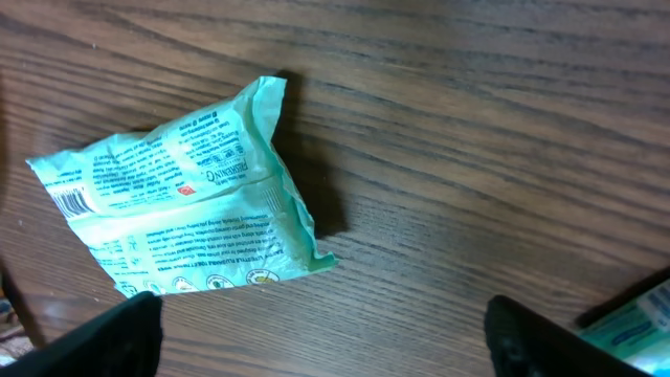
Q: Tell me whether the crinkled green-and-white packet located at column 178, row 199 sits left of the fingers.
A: yes
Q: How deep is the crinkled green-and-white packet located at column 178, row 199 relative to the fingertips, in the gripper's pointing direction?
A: approx. 42 mm
